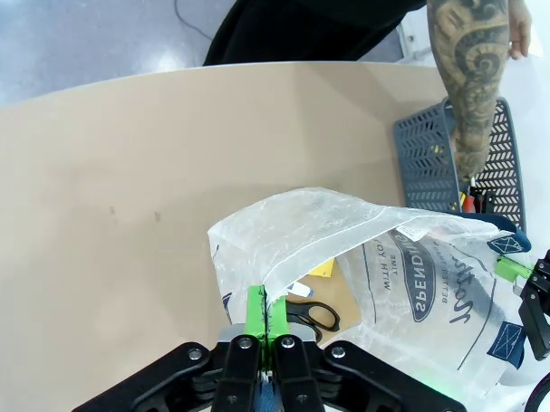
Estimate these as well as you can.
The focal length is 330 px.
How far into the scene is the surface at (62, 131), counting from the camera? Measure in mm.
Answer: 349
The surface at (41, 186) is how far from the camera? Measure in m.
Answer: 0.340
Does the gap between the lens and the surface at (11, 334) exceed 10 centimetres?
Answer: Yes.
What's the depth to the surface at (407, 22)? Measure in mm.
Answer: 1561
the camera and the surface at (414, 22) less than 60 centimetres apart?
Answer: No.
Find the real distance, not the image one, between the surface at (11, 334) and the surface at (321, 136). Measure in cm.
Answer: 53.1
